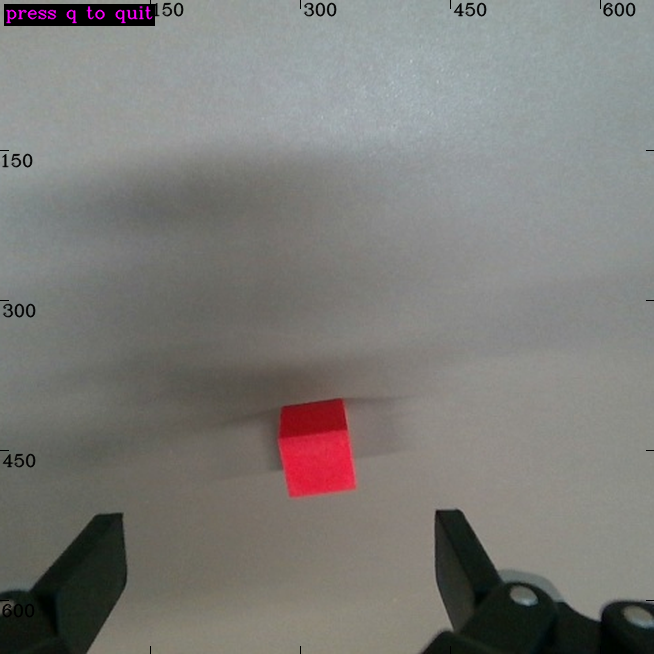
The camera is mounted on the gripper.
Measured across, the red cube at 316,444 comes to 1.4 in.
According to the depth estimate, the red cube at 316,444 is 10.2 in from the camera.
